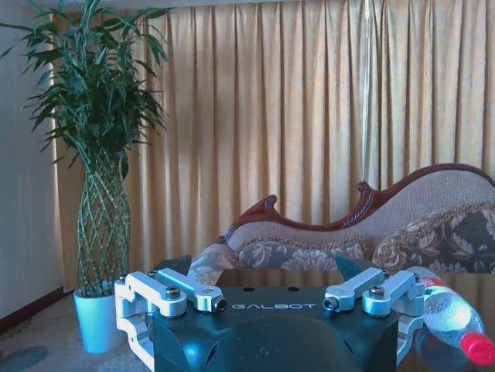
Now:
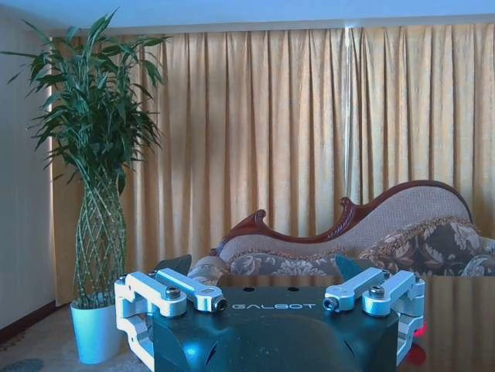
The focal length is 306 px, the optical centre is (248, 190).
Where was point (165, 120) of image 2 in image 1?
[170, 100]
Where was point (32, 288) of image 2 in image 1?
[38, 274]
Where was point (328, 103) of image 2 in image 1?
[345, 81]
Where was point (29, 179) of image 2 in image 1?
[32, 163]
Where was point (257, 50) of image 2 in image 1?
[268, 24]
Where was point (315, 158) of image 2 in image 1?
[331, 140]
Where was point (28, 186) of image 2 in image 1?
[31, 170]
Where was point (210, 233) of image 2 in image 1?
[219, 219]
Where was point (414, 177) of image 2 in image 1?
[438, 161]
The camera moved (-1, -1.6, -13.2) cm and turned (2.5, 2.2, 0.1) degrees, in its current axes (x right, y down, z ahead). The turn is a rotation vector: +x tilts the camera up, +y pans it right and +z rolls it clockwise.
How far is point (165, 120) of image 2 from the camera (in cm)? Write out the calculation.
Match in image 1: (170, 100)
Lens distortion: small
With the camera's turn undone = (170, 100) rotated by (-2.5, -2.2, -0.1) degrees = (158, 114)
Shift in x = 158 - 165 = -7 px, too small to triangulate
Depth ≈ 258.7 cm
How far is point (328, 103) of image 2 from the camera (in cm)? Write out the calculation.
Match in image 1: (345, 81)
Lens distortion: small
With the camera's turn undone = (345, 81) rotated by (-2.5, -2.2, -0.1) degrees = (331, 97)
Shift in y = 97 - 103 = -6 px, too small to triangulate
Depth ≈ 251.2 cm
